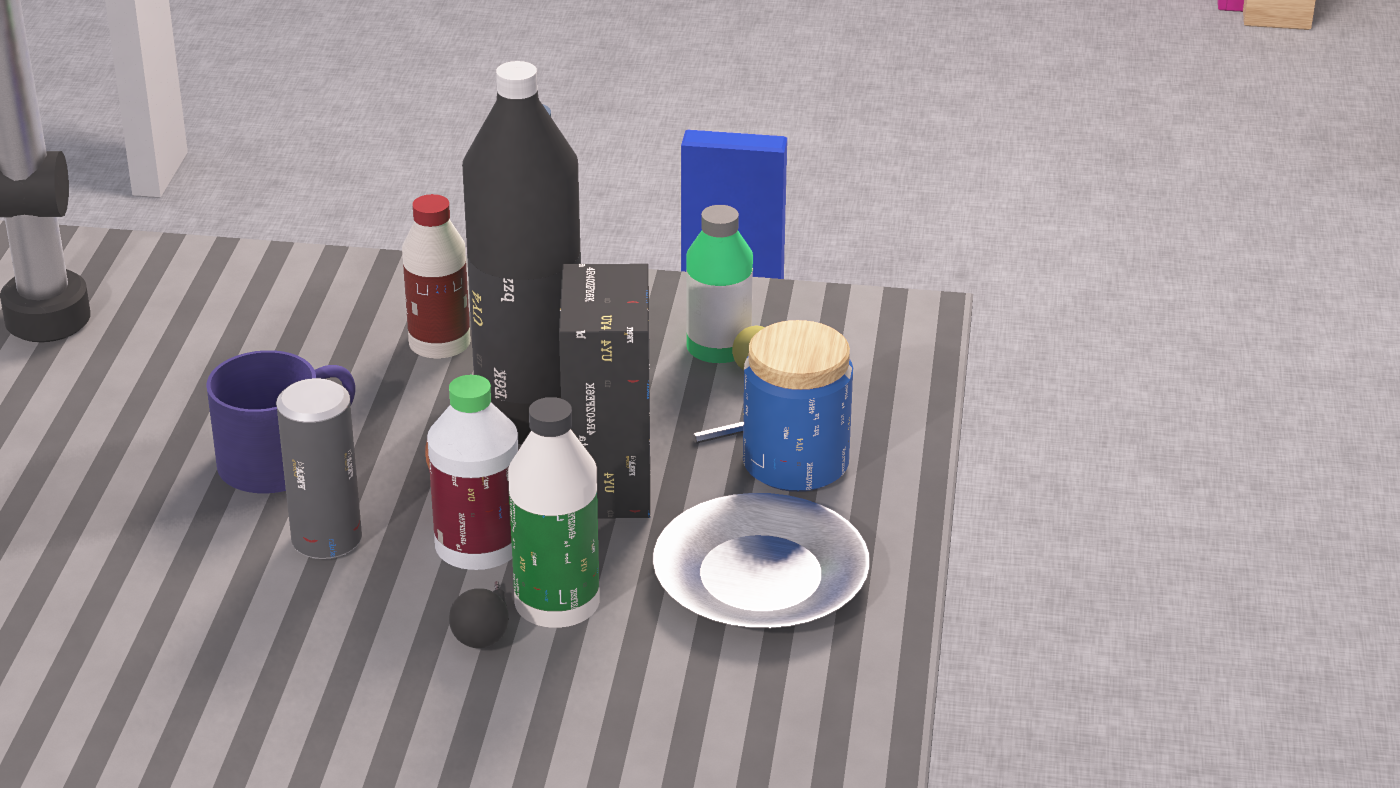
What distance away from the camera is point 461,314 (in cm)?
217.5

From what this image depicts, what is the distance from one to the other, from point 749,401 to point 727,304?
0.16 meters

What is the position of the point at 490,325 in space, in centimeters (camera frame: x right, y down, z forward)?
(-16.2, -5.3, 203.2)

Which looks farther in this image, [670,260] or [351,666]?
[670,260]

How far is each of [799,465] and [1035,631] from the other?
1038 mm

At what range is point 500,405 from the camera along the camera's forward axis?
207.2 centimetres

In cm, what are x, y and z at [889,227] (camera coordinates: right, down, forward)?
(26.8, -23.6, 371.1)

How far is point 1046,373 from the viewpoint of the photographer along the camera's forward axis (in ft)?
11.19

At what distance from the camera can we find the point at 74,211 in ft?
12.27

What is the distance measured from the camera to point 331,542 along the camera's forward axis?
195.2 centimetres

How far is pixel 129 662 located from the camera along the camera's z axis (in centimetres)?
186.8

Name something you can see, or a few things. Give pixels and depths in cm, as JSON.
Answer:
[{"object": "ball", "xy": [478, 618], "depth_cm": 185.5}]

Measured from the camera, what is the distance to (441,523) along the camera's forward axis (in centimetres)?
194.5

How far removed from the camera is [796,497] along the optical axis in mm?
2001

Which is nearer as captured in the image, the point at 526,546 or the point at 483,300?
the point at 526,546

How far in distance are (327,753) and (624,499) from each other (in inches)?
12.98

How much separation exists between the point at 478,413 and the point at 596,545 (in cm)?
12.9
